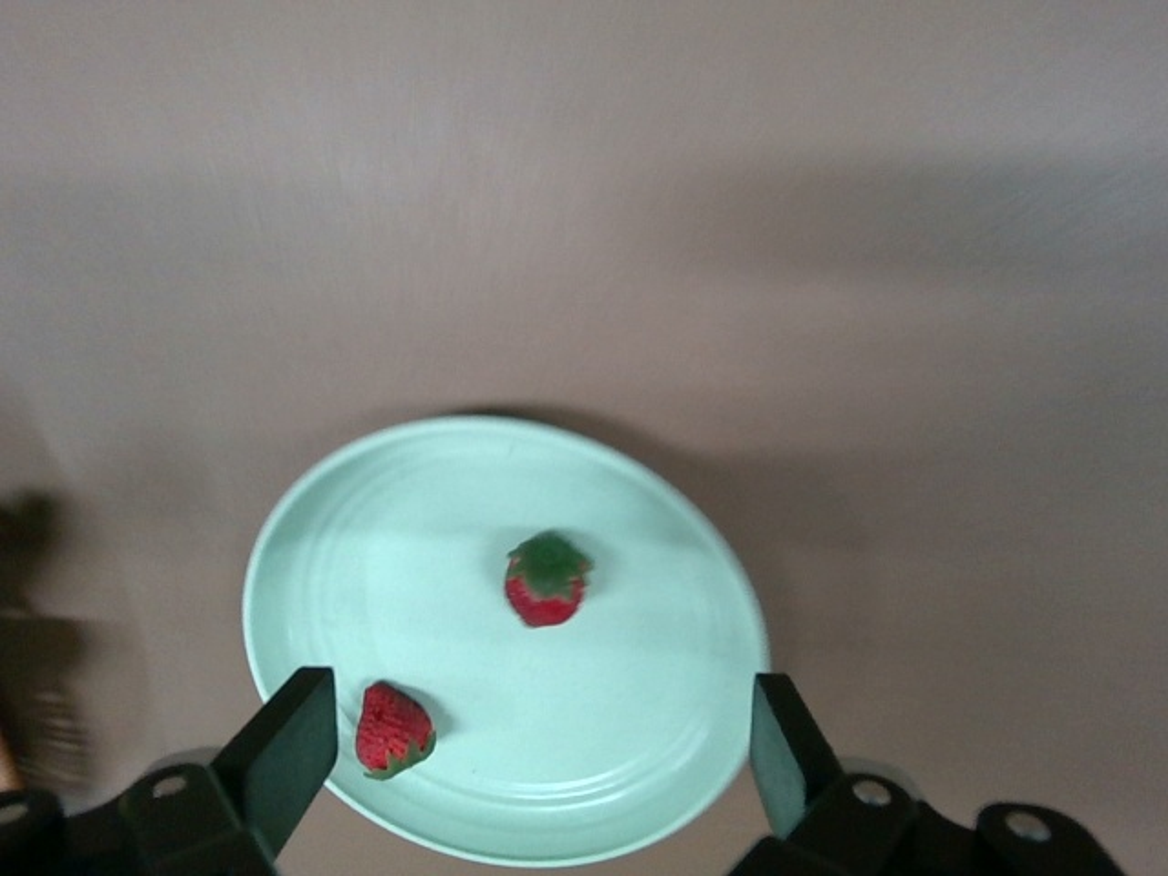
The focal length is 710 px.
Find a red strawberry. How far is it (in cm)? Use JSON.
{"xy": [395, 729], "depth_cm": 28.2}
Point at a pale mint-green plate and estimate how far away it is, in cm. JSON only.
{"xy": [594, 730], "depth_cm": 29.2}
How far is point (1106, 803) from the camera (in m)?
0.282
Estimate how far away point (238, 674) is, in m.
0.313
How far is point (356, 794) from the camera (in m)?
0.296
